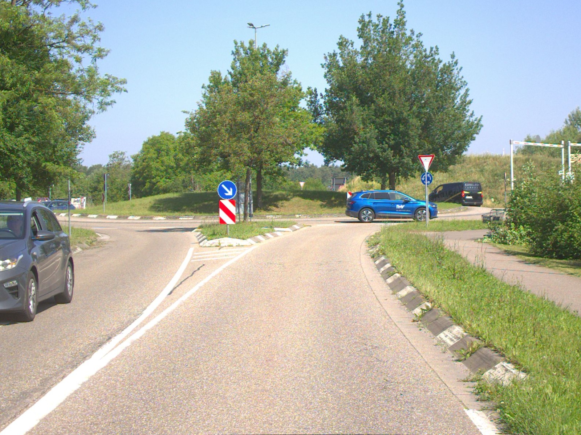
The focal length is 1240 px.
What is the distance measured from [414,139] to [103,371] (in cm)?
5918

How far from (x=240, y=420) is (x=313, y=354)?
349cm

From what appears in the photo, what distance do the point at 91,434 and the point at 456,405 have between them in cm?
273

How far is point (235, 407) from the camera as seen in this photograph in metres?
8.77

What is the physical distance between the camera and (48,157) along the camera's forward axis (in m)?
44.1

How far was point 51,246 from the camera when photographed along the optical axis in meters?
16.0

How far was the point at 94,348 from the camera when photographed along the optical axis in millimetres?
12190

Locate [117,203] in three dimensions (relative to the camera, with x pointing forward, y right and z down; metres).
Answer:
(74.09, -10.30, -0.80)

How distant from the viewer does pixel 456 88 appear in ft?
229

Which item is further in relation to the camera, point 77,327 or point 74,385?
point 77,327

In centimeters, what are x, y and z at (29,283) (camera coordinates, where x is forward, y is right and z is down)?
(1504, -315, 79)

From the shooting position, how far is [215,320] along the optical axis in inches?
591

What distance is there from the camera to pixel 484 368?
10.6 m

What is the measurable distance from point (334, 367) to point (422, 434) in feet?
9.56

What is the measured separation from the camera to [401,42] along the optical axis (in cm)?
7020

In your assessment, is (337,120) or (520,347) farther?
(337,120)

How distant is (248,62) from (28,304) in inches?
2152

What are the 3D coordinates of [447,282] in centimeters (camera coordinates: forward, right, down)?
(1915, 241, 101)

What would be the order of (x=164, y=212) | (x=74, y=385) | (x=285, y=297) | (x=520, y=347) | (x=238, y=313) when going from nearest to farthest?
(x=74, y=385) < (x=520, y=347) < (x=238, y=313) < (x=285, y=297) < (x=164, y=212)

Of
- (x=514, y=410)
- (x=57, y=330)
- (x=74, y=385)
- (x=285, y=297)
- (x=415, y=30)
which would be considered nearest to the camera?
(x=514, y=410)

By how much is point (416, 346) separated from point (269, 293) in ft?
22.6

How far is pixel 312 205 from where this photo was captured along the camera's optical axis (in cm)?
6987

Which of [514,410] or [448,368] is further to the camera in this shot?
[448,368]
